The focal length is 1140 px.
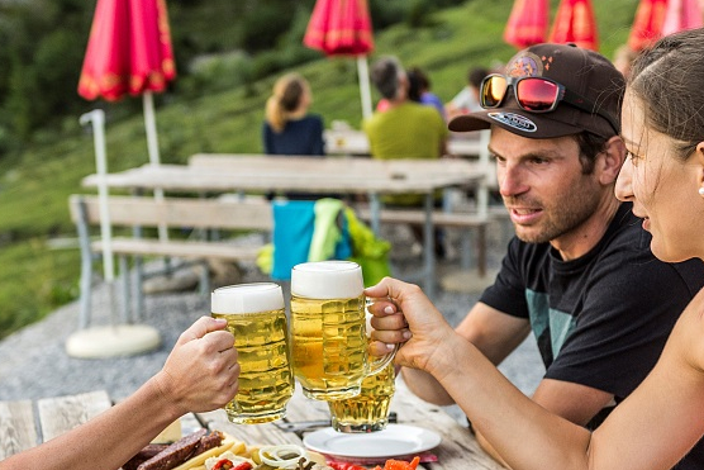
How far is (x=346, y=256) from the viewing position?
5504mm

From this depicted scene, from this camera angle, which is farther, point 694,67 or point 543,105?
point 543,105

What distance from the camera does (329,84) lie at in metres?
19.1

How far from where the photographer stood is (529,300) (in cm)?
238

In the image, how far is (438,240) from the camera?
8.31 meters

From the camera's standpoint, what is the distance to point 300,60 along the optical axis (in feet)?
68.7

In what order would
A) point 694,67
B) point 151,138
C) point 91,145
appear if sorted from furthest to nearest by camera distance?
point 91,145
point 151,138
point 694,67

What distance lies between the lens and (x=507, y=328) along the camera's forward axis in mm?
2468

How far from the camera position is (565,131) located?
211 centimetres

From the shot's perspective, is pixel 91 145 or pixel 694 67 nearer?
pixel 694 67

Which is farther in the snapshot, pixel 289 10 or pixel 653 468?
pixel 289 10

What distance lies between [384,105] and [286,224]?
2792 millimetres

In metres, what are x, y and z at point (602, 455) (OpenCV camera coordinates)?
(0.37, 0.33, 1.71)

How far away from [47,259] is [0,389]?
10.4 m

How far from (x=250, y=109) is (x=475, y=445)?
1744 cm

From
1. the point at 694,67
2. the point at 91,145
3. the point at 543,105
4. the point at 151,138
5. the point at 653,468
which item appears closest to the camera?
the point at 694,67

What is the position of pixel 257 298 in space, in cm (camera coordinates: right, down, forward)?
(-12, 8, 150)

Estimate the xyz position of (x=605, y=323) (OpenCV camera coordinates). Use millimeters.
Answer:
(435, 152, 1971)

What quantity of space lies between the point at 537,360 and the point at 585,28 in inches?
170

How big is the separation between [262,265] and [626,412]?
4253mm

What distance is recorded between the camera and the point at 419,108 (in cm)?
775

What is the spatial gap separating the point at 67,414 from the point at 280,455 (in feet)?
2.47

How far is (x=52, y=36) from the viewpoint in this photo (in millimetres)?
23384
